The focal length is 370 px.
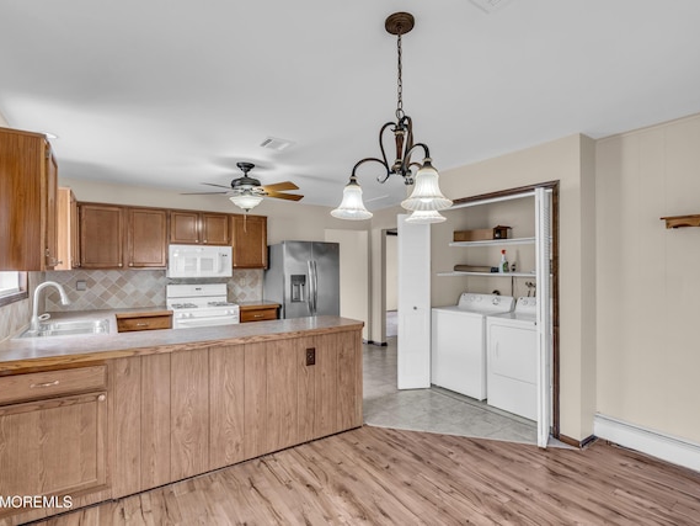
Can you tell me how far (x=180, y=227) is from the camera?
4.84 metres

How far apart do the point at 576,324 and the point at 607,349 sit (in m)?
0.40

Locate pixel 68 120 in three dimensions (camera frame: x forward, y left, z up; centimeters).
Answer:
(267, 208, 105)

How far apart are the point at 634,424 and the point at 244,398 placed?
3027 millimetres

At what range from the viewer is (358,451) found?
284 centimetres

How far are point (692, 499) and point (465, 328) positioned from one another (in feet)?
6.67

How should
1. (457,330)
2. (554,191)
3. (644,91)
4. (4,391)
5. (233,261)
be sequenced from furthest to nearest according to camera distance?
(233,261)
(457,330)
(554,191)
(644,91)
(4,391)

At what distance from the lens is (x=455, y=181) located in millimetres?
3948

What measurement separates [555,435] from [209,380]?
9.22ft

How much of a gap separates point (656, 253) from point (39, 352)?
4.25m

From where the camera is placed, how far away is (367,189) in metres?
4.99

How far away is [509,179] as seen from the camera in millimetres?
3445

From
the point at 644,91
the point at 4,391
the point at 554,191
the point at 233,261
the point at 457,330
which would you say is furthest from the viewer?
the point at 233,261

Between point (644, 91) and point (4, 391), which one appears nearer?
point (4, 391)

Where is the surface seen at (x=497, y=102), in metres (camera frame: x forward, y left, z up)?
(2.45, -0.97, 1.06)

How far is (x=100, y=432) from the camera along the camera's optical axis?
217cm

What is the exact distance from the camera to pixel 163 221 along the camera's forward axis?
4.73 metres

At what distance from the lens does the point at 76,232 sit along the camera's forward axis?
4179mm

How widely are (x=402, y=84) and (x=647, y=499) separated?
116 inches

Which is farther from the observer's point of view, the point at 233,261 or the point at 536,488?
the point at 233,261

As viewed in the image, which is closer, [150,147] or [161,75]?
[161,75]

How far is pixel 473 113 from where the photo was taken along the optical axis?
2.62m

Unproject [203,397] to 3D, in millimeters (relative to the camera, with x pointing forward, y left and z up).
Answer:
(2493, 1000, -916)
